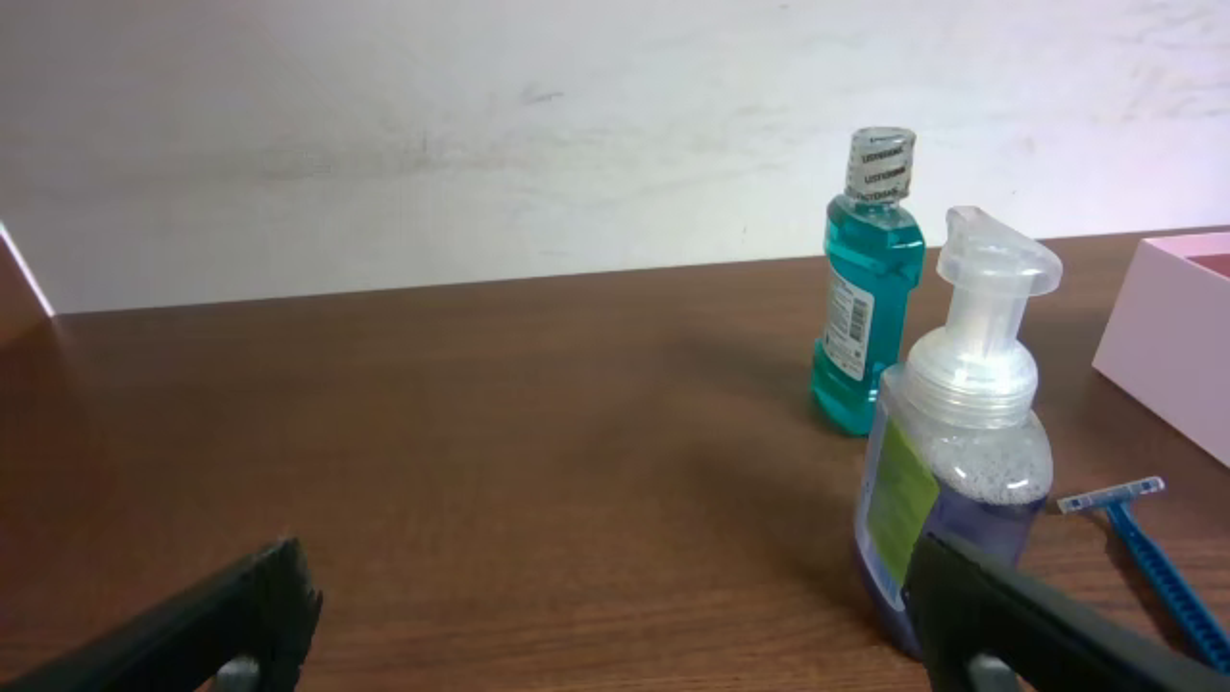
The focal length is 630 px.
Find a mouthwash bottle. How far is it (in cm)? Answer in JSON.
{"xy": [873, 237], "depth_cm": 33.1}
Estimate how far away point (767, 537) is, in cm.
32.1
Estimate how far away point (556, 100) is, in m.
0.556
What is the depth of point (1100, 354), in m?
0.427
